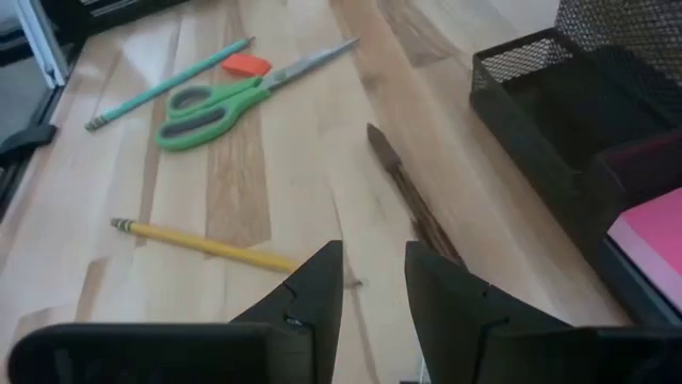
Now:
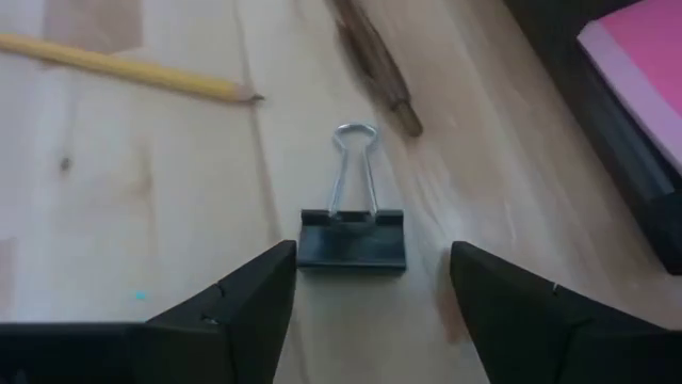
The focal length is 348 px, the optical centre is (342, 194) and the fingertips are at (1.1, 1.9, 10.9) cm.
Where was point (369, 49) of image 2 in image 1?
[431, 233]
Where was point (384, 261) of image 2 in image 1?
out of view
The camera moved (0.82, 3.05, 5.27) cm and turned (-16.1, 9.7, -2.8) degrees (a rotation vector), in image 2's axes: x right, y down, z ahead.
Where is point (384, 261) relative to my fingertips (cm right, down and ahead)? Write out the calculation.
Match in image 1: out of view, so can't triangulate
Depth by eye ≈ 10.5 cm
Right of the camera = (x - centre x) * depth / focal length = (384 - 342) * 10.5 / 348 = 1.3 cm
Down from the camera = (y - centre y) * depth / focal length = (261 - 194) * 10.5 / 348 = 2.0 cm
Offset = (right, down, depth) - fingertips = (1.3, 2.0, 10.5) - (1.1, 1.9, 10.9) = (0.2, 0.1, -0.4) cm
Between the fingers? yes
